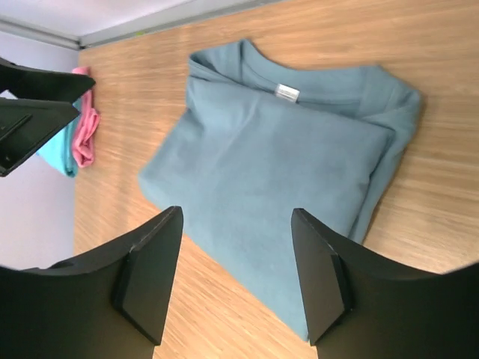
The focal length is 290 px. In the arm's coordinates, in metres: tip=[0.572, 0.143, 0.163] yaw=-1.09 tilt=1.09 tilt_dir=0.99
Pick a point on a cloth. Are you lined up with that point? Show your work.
Cloth: at (250, 155)
Spot straight below the gripper: (331, 204)
Offset right in the picture ≈ -0.082 m
Offset up in the picture ≈ 0.044 m
Picture right, in the arm's axes = (cos(yaw), sin(yaw)) = (cos(-1.09), sin(-1.09)) = (0.462, -0.887)
Picture up, in the arm's axes = (-sin(yaw), cos(yaw)) = (0.887, 0.462)
Move = offset right * picture right + offset up * picture up = -0.082 * (0.462, -0.887) + 0.044 * (0.887, 0.462) = (0.001, 0.093) m
Target = tip + move = (0.572, 0.143) + (0.001, 0.093) = (0.573, 0.236) m
Length of the move = sqrt(0.001^2 + 0.093^2) = 0.093 m
Lined up (within 0.02 m)? 0.093 >= 0.02, so no
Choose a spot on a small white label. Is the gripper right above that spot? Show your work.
Small white label: at (290, 93)
Spot straight below the gripper: (331, 204)
Offset right in the picture ≈ -0.053 m
Offset up in the picture ≈ 0.103 m
Picture right, in the arm's axes = (cos(yaw), sin(yaw)) = (cos(-1.09), sin(-1.09)) = (0.462, -0.887)
Picture up, in the arm's axes = (-sin(yaw), cos(yaw)) = (0.887, 0.462)
Move = offset right * picture right + offset up * picture up = -0.053 * (0.462, -0.887) + 0.103 * (0.887, 0.462) = (0.067, 0.095) m
Target = tip + move = (0.572, 0.143) + (0.067, 0.095) = (0.639, 0.238) m
Length of the move = sqrt(0.067^2 + 0.095^2) = 0.116 m
Lined up (within 0.02 m)? 0.116 >= 0.02, so no
